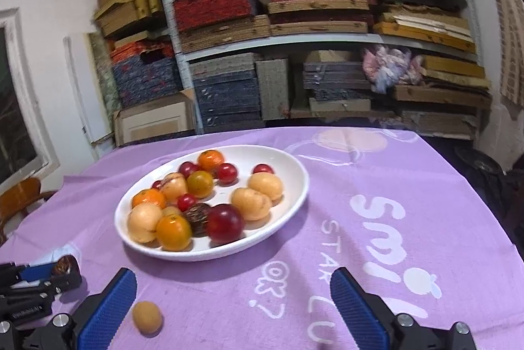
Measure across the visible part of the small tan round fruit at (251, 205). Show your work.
Real span: about 4.3 cm
Endpoints: (231, 197), (268, 212)
Span in the image = sqrt((268 - 231)^2 + (212 - 197)^2) = 40 px
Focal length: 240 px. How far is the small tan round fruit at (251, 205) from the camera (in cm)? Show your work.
Depth = focal length * real span / span in the image = 240 * 4.3 / 40 = 25.8 cm
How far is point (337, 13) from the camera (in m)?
0.856
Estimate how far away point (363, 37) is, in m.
0.875
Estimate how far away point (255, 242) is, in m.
0.221
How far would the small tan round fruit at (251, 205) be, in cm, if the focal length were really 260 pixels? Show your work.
Depth = focal length * real span / span in the image = 260 * 4.3 / 40 = 27.9 cm
